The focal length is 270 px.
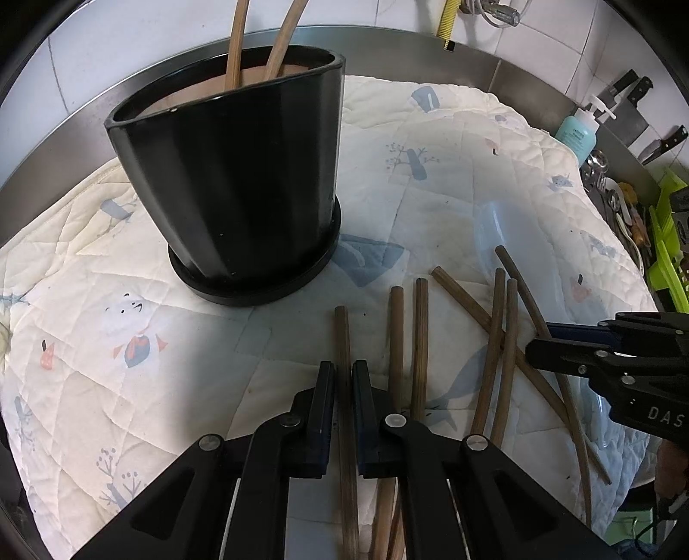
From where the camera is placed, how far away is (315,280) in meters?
0.149

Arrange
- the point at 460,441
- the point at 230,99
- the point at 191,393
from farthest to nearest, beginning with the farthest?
1. the point at 191,393
2. the point at 460,441
3. the point at 230,99

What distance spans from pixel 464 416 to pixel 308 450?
0.089 meters

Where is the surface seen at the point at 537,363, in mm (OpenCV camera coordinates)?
(110, 37, 119)

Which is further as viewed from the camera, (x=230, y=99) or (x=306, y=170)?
(x=306, y=170)

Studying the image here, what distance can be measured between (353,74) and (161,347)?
1.013ft

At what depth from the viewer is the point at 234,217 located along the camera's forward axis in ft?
0.292

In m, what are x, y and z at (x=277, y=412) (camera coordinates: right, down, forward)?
(-0.032, 0.054, 0.116)

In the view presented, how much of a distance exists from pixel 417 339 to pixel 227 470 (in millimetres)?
108

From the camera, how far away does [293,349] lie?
131mm

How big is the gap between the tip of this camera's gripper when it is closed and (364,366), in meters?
0.017

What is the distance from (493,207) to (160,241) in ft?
0.866

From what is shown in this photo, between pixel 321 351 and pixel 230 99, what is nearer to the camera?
pixel 230 99

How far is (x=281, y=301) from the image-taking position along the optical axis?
14.2 cm

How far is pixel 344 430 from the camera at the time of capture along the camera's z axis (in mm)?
113

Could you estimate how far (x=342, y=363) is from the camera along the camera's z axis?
127 mm

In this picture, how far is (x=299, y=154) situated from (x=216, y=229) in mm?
42

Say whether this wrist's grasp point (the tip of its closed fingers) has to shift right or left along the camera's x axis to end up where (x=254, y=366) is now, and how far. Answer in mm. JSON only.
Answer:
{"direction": "left", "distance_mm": 45}

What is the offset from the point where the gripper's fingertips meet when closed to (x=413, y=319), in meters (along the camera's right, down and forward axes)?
(0.038, -0.023, 0.012)

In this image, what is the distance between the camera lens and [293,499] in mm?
96

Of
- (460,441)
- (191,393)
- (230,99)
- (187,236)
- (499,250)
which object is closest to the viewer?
(230,99)

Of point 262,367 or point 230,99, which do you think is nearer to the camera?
point 230,99

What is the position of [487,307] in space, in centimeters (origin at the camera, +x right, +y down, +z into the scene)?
(8.9, 0.5, 15.0)

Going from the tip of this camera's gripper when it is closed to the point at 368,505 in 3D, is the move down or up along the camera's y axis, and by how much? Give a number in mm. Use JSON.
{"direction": "down", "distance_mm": 62}

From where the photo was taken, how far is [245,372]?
0.403ft

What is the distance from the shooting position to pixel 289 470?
6.8 cm

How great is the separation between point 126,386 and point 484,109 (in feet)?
1.720
